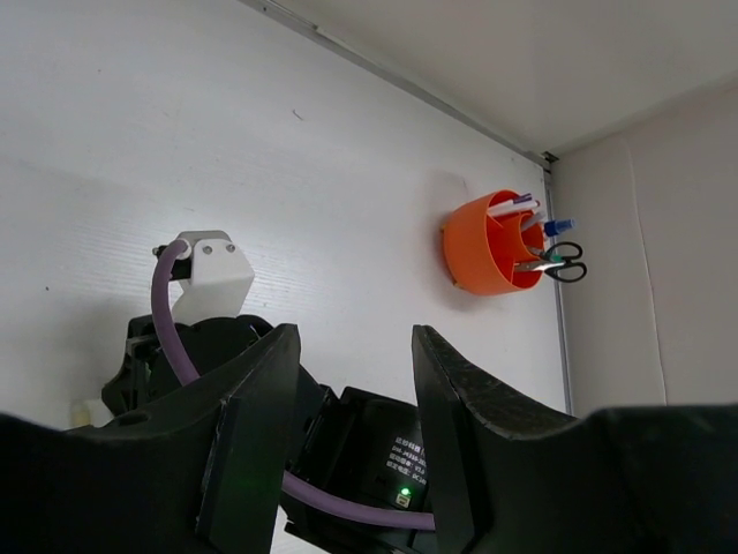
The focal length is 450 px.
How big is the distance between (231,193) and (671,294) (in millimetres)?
755

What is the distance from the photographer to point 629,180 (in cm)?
87.4

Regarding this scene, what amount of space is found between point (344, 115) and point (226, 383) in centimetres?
57.2

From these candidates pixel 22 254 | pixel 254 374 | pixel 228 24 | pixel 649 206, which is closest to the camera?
pixel 254 374

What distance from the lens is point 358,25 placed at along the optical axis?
1.991 ft

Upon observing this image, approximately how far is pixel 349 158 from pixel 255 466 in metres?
0.547

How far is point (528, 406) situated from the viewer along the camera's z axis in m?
0.078

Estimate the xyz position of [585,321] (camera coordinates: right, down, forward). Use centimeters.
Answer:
(42.7, 7.6, 90.0)

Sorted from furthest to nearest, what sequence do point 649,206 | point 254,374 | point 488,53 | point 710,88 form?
point 649,206 → point 710,88 → point 488,53 → point 254,374

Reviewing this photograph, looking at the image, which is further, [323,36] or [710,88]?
[710,88]

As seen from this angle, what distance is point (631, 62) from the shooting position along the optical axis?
0.679 meters

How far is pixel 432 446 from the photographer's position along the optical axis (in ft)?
0.333

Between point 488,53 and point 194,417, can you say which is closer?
point 194,417

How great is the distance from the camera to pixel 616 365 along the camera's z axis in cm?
84.4

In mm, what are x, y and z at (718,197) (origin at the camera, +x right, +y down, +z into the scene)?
(586, -145, 754)

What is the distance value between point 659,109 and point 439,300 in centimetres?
54.7

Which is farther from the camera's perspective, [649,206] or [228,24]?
[649,206]

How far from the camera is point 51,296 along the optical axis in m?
0.366

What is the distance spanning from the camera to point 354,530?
0.722 ft

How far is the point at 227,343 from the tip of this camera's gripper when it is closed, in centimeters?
12.0

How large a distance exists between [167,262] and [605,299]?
0.839 m

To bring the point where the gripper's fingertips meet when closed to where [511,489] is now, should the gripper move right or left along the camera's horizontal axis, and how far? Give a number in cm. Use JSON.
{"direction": "right", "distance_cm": 2.3}

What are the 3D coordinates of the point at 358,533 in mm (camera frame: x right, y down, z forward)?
(-7, 124, 222)

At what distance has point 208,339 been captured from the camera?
0.806 ft

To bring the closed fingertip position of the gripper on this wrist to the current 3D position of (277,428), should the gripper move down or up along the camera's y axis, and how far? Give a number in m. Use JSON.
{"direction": "down", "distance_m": 0.021}

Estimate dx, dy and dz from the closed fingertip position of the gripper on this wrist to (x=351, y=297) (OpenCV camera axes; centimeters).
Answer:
(-2.0, 0.1, 41.2)

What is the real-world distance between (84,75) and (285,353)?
0.428 metres
